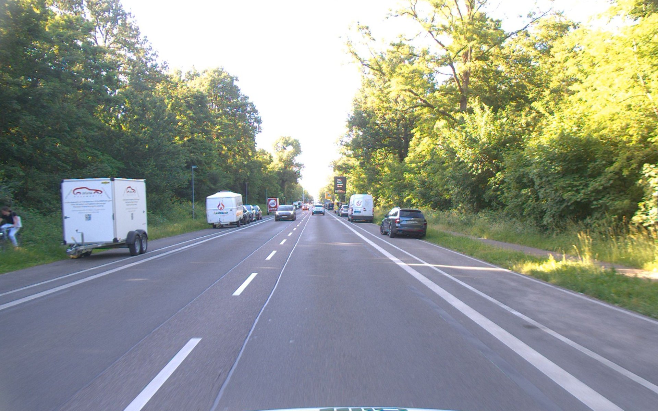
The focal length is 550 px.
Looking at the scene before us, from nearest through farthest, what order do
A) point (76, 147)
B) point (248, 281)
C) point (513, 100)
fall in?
point (248, 281) < point (76, 147) < point (513, 100)

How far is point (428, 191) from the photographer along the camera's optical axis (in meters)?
49.5

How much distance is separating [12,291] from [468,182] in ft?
90.4

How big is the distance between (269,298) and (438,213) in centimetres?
3750

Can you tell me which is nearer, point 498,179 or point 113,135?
point 498,179

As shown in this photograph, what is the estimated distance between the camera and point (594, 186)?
2089 centimetres

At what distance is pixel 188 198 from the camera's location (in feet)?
226

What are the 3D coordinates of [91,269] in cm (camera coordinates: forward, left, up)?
(1403, 615, -162)

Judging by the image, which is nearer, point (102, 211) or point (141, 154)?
point (102, 211)

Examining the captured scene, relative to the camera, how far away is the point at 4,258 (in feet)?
47.9

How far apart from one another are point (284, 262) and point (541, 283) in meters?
6.34

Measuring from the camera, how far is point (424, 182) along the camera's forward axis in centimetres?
5079

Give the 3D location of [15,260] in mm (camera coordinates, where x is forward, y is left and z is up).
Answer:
(15091, 8687, -1505)

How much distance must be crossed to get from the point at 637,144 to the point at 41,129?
29.6 m

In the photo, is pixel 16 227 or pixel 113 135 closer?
pixel 16 227

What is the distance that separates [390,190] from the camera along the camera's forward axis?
230 feet

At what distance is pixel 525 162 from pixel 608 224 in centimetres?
739

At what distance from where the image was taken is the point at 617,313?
27.0 feet

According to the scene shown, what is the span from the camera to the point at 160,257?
659 inches

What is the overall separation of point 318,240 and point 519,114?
61.1 feet

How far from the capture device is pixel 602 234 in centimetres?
1874

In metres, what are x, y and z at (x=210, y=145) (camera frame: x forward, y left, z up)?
(72.34, 16.23, 7.11)

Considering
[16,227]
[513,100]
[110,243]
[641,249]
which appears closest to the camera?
[641,249]
